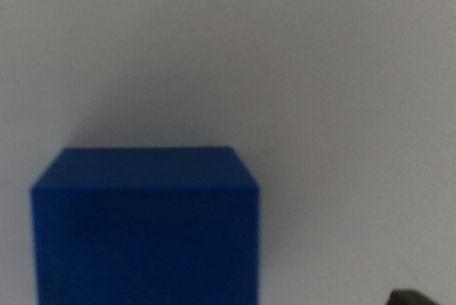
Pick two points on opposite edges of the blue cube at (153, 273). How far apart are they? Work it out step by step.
True span ≈ 5.0 cm
Opposite edges: (36, 273), (257, 273)
Apparent span = 257 − 36 = 221 px
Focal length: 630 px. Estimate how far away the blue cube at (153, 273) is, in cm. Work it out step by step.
Distance from the camera = focal length × true span / apparent span = 630 × 5.0 / 221 = 14.3 cm
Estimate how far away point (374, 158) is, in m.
0.187
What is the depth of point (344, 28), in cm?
18.0
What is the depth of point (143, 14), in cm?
17.6
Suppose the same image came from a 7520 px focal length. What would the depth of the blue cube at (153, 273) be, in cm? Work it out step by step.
Distance from the camera = focal length × true span / apparent span = 7520 × 5.0 / 221 = 170.1 cm
